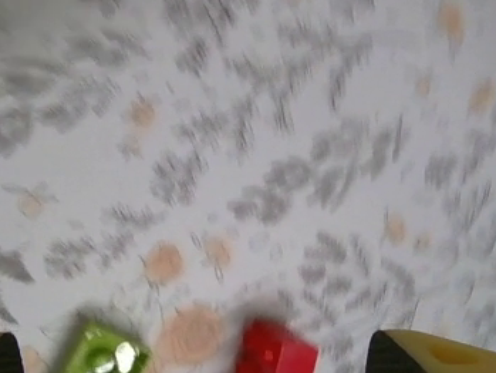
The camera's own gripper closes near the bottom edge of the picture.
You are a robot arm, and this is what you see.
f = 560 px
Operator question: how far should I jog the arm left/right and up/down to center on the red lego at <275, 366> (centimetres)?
3.7 centimeters right and 11.6 centimeters down.
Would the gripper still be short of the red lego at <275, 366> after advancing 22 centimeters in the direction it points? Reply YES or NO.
NO
